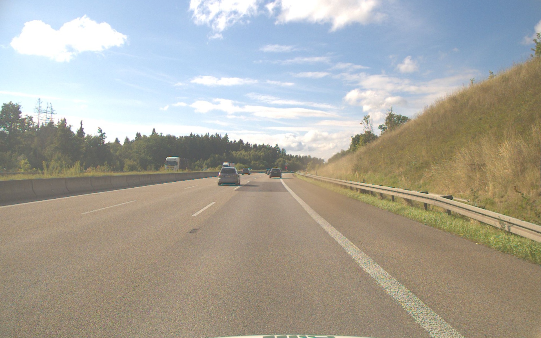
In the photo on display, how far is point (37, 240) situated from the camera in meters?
9.30

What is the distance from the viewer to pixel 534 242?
26.4 ft

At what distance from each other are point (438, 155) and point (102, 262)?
2196cm

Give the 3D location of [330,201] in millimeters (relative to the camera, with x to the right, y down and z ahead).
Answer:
(2650, 1588, 21501)

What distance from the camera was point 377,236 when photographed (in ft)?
34.2

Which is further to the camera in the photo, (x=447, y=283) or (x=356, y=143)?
(x=356, y=143)

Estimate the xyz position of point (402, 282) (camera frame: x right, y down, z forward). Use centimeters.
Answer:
(175, 153, 625)

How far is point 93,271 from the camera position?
6.74 metres

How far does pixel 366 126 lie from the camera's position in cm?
6270

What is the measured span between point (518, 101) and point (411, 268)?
22801mm

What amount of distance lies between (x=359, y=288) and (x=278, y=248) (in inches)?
128

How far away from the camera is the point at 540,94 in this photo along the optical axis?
931 inches

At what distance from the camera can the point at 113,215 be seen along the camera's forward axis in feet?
47.3

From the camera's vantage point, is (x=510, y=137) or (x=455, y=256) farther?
(x=510, y=137)

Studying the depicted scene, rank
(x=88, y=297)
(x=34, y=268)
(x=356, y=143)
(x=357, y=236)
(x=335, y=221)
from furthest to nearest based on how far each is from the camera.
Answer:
(x=356, y=143) > (x=335, y=221) > (x=357, y=236) > (x=34, y=268) > (x=88, y=297)

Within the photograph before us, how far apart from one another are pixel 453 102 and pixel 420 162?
12701mm

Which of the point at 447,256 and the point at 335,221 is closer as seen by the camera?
the point at 447,256

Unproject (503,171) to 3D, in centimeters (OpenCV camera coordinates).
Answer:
(861, 17, 1715)

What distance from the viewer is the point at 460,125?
31.8m

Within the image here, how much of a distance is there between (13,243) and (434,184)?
63.5ft

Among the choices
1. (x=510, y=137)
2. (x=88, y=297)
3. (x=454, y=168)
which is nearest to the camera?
(x=88, y=297)

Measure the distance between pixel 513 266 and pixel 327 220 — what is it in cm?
648

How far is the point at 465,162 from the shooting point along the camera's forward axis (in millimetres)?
20418
